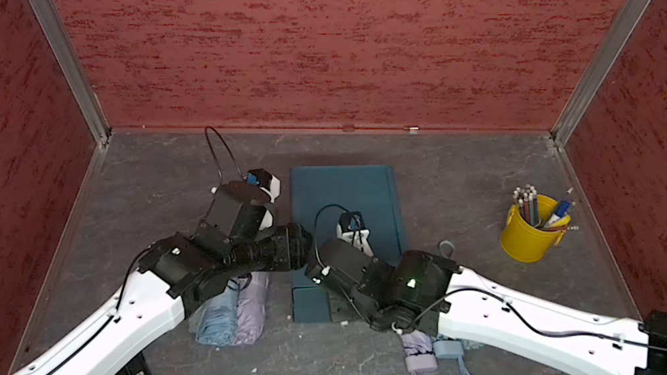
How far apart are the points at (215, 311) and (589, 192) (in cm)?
92.2
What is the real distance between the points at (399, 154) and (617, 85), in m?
0.496
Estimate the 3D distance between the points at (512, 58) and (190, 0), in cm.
72.2
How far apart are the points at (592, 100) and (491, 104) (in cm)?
22.6
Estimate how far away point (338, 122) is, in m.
1.260
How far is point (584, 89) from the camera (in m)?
1.142
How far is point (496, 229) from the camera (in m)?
1.054
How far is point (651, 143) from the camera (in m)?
0.955
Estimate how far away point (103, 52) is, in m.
1.087
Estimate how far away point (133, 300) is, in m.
0.493
